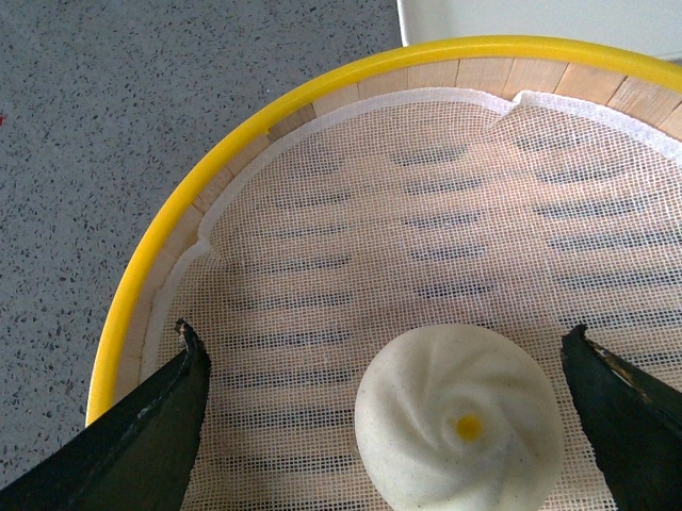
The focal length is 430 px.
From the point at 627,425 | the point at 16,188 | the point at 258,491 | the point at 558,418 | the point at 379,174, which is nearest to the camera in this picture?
the point at 627,425

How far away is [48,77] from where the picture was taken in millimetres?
254

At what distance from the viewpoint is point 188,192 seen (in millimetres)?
137

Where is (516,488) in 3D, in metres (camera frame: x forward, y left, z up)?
(0.100, -0.042, -0.054)

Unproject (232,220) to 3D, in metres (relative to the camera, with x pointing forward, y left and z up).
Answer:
(0.152, 0.039, 0.015)

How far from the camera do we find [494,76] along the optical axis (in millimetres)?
146

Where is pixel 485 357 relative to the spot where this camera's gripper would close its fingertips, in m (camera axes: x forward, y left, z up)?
(0.010, -0.029, -0.004)

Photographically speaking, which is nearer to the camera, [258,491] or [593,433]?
[593,433]

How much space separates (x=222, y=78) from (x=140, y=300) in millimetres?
154

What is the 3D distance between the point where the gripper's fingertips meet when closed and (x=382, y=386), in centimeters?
1.9

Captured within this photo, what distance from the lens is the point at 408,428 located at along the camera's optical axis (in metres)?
0.11

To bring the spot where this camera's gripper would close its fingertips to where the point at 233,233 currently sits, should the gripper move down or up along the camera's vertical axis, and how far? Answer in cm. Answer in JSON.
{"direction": "up", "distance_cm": 3.2}

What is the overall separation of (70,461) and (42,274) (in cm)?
18.1

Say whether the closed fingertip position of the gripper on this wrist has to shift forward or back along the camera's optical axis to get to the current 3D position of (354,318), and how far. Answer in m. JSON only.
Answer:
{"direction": "forward", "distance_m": 0.049}

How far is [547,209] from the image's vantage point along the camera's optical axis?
0.15 metres

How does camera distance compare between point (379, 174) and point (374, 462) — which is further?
point (379, 174)

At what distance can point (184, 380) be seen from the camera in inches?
3.21

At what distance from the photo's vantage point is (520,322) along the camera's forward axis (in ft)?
0.47

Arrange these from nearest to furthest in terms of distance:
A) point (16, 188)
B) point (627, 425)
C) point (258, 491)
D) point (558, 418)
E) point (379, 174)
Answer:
point (627, 425)
point (558, 418)
point (258, 491)
point (379, 174)
point (16, 188)

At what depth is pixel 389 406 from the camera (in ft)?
0.36

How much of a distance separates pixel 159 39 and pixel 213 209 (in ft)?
0.55

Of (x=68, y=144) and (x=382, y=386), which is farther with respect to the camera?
(x=68, y=144)

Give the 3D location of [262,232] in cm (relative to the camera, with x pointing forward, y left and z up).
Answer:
(15.9, 2.9, 1.1)

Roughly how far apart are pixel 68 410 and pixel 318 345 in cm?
12.0

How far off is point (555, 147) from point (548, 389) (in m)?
0.09

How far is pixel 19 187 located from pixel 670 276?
30.0 centimetres

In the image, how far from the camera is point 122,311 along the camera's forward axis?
12.6 centimetres
